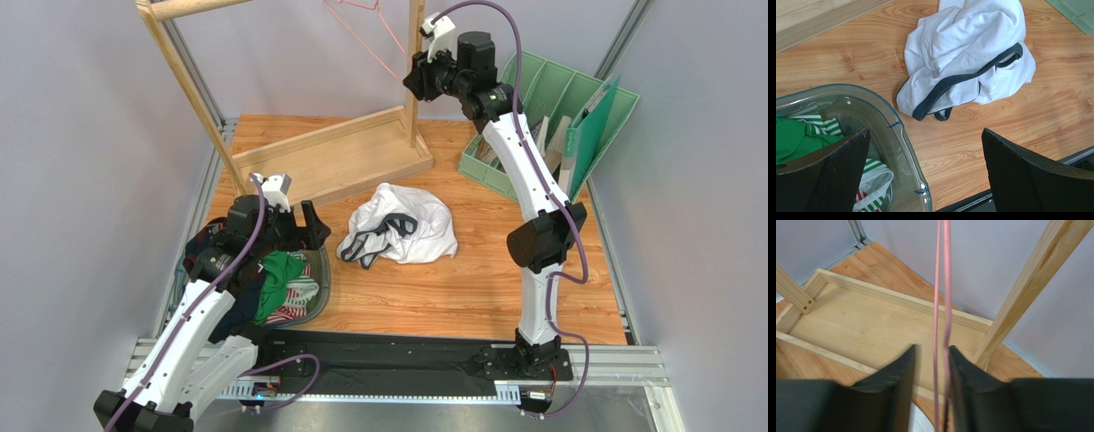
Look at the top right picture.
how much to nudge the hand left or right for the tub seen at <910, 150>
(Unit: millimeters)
Maybe 22 mm left.
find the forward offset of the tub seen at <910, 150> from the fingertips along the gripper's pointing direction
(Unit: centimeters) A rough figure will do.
4 cm more.
